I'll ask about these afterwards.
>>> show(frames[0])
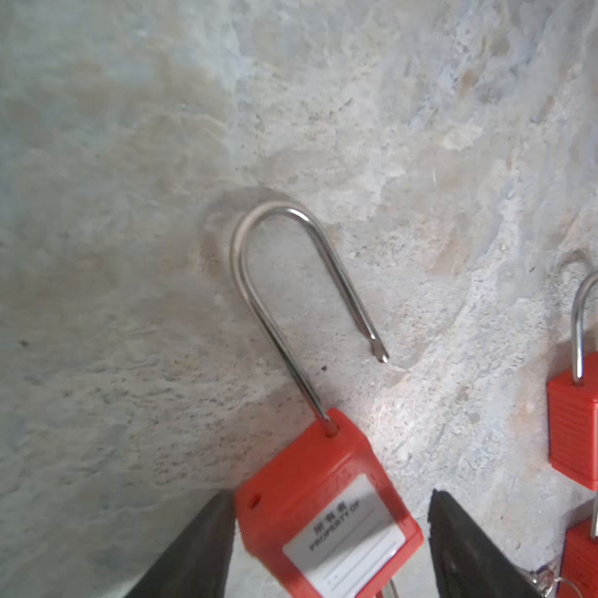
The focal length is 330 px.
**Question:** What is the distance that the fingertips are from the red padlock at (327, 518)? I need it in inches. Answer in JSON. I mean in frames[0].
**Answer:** {"value_in": 0.5}

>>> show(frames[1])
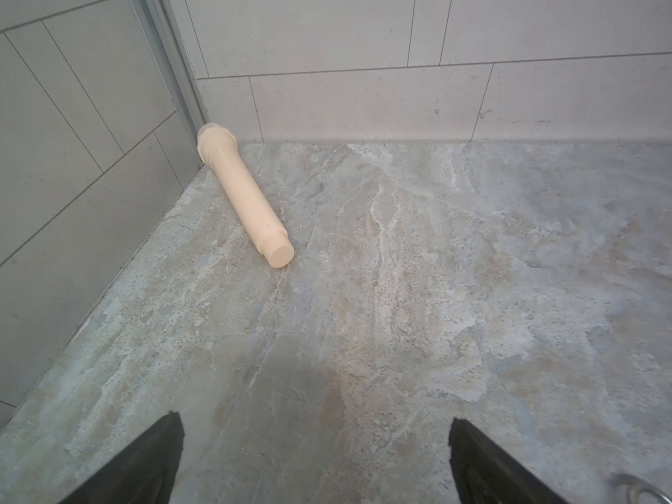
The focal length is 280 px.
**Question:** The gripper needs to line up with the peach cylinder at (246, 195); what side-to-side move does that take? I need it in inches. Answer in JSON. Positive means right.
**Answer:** {"right_in": -2.6}

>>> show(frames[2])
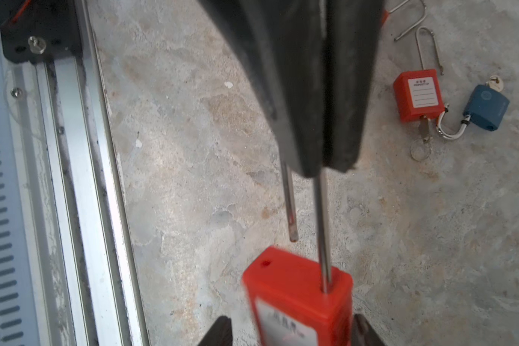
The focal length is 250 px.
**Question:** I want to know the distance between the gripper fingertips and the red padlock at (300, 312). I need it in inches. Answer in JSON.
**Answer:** {"value_in": 0.9}

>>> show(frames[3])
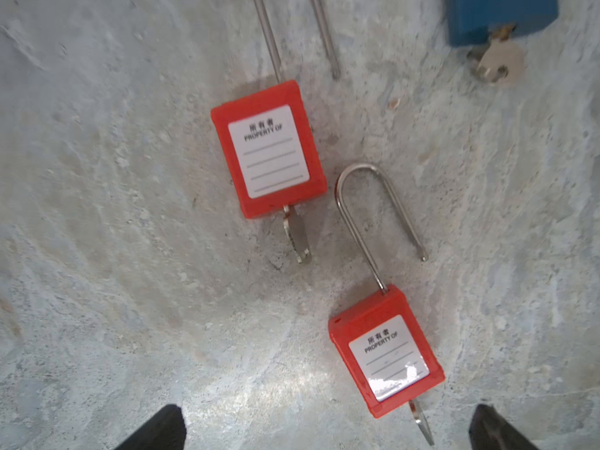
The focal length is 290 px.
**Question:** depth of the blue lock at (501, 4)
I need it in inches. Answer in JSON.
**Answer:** {"value_in": 5.0}

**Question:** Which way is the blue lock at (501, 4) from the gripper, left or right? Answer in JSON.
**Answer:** {"value": "right"}

